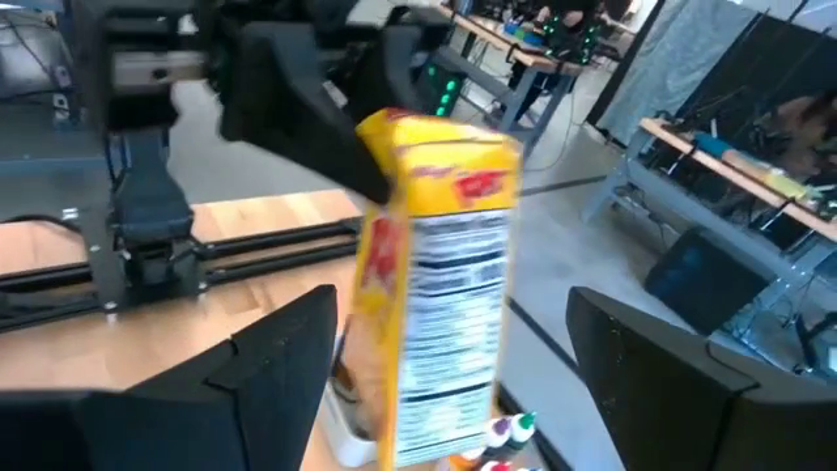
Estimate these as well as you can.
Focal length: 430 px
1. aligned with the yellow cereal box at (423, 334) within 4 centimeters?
Yes
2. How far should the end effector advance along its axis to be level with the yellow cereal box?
1.8 centimeters
